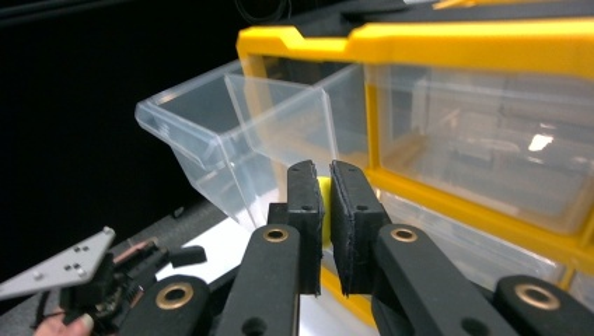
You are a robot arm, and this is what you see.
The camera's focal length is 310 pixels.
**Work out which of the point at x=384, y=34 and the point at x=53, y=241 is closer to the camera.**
point at x=384, y=34

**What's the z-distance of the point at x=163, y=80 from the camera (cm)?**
116.8

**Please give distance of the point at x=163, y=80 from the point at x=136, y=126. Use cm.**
20.7

